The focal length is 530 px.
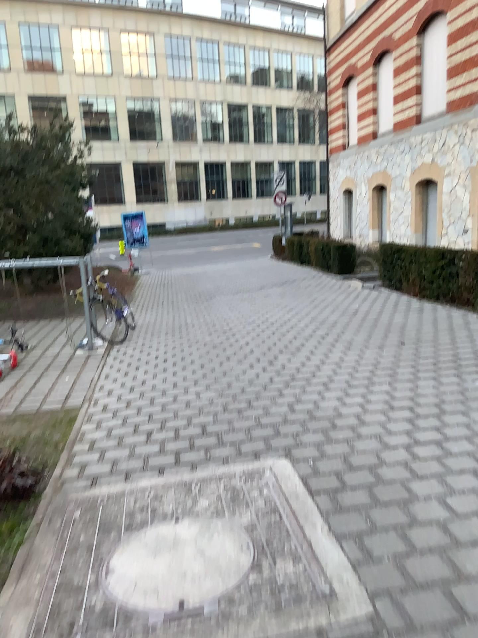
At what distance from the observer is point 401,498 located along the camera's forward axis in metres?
2.65

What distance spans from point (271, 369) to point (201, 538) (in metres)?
2.63

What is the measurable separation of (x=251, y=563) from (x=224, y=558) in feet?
0.42

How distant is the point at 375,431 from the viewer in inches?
137

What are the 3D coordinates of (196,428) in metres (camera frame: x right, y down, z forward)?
(-0.30, 0.84, 3.80)

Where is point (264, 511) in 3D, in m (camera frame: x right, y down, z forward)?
(0.13, 0.99, 2.63)

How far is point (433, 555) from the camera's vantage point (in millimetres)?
2197

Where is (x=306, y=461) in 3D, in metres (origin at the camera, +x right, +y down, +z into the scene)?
(0.41, 0.89, 3.15)

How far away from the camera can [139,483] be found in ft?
10.0

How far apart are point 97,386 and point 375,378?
2532mm

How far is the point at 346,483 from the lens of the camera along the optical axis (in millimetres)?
2850

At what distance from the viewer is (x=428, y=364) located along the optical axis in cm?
470

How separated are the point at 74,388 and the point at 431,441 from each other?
314 centimetres

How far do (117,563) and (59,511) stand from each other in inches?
25.7

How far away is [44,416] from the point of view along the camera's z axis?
419cm

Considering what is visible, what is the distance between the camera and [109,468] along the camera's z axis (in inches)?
130

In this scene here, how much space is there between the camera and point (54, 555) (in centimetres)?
241
